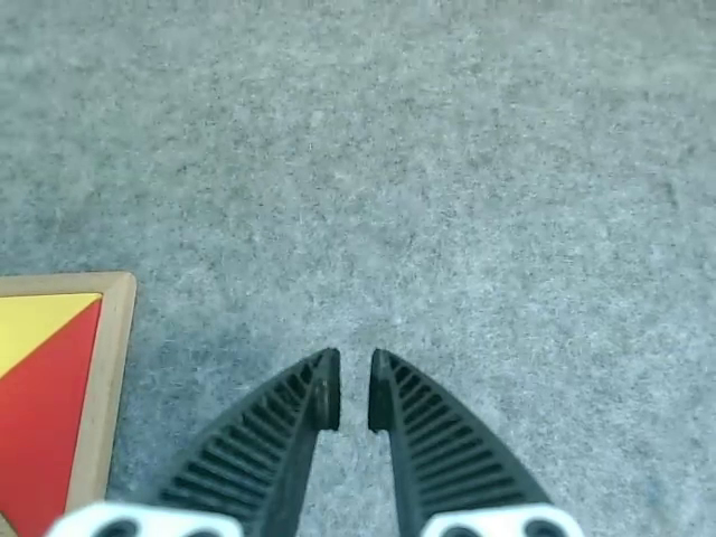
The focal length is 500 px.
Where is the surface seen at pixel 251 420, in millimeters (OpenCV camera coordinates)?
(-23, 29, 98)

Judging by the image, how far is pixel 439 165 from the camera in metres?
0.245

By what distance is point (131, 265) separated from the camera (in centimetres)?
22.0

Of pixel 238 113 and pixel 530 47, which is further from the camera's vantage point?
pixel 530 47

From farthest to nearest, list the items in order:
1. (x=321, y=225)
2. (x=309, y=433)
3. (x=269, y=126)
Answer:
(x=269, y=126) → (x=321, y=225) → (x=309, y=433)

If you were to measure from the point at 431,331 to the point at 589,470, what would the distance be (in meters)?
0.077

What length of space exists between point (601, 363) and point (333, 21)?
8.95 inches

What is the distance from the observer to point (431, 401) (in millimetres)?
107

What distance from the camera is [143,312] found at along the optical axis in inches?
8.30

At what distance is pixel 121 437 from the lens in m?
0.190

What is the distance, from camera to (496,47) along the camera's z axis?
27.9cm

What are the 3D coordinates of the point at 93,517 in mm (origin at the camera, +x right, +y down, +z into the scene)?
(-40, 36, 73)

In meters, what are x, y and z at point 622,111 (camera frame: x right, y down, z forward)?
(0.129, -0.081, 0.260)

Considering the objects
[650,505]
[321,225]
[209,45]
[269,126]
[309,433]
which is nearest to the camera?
[309,433]

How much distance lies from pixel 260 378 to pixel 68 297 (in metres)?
0.085

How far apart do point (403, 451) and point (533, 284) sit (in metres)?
0.143

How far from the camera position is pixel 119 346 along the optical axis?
0.201 meters

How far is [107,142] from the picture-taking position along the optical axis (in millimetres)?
249

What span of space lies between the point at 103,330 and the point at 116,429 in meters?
0.038

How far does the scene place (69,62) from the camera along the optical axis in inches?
10.69

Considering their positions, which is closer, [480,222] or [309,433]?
[309,433]

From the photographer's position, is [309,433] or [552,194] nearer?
[309,433]

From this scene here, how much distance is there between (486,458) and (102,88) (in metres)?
0.268
